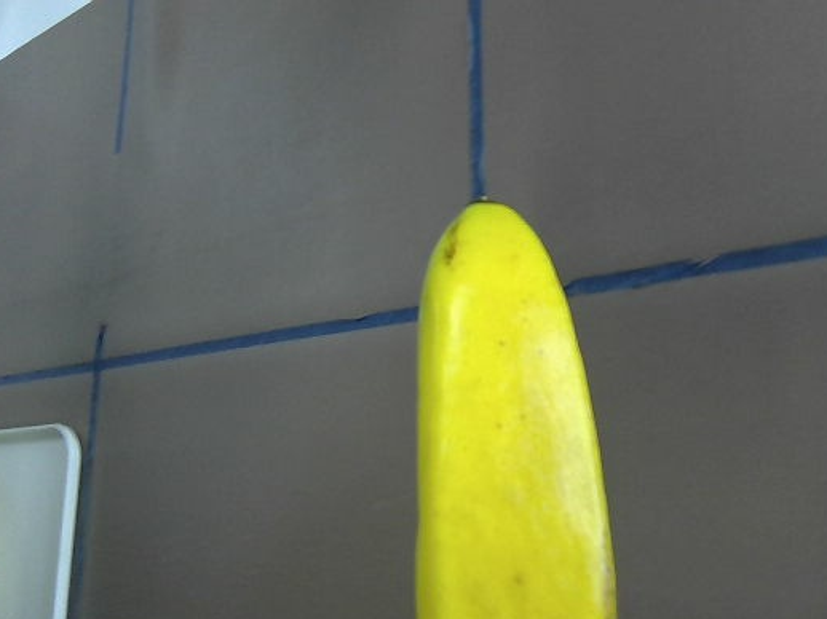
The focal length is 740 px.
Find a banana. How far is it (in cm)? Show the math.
Position in the image: (516, 618)
Endpoints: (419, 483), (602, 483)
Apparent span = 602 - 419 = 183 px
Real span ≈ 3.1 cm
Distance from the camera = focal length · real span / apparent span = 740 · 3.1 / 183 = 12.5 cm
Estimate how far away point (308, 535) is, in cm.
49.3
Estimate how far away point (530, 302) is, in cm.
13.7
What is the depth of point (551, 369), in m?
0.131
